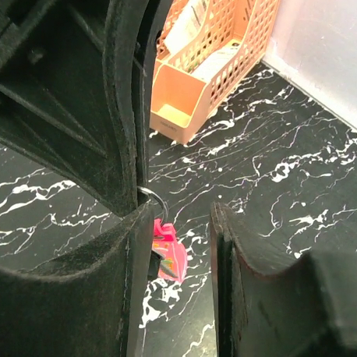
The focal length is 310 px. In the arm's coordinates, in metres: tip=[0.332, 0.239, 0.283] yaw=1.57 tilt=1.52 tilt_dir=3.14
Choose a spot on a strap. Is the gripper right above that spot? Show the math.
Strap: pixel (171, 252)
Where the gripper would land: (179, 245)
Error right in the picture: about -0.005 m
Error up in the picture: about -0.005 m
Picture right, in the arm's axes = (cos(yaw), sin(yaw)) = (cos(1.57), sin(1.57)) = (0.001, 1.000)
Picture up, in the arm's axes = (-sin(yaw), cos(yaw)) = (-1.000, 0.001)
Move = error right * picture right + error up * picture up = -0.005 * (0.001, 1.000) + (-0.005) * (-1.000, 0.001) = (0.005, -0.005) m
New position = tip + move = (0.332, 0.239) + (0.005, -0.005) = (0.337, 0.234) m
Length of the move = sqrt(0.005^2 + (-0.005)^2) = 0.007 m
Lined up (within 0.02 m)? 0.007 < 0.02, so yes
